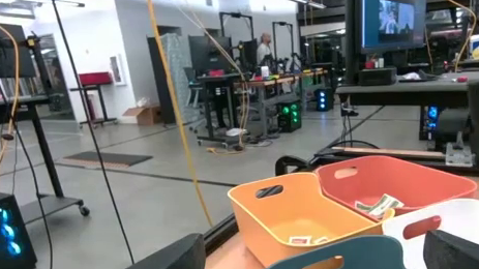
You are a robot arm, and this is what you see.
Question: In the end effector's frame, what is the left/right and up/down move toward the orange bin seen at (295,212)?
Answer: 0.4 in to the right and 6.6 in down.

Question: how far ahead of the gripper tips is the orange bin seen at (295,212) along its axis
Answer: 15.3 in.

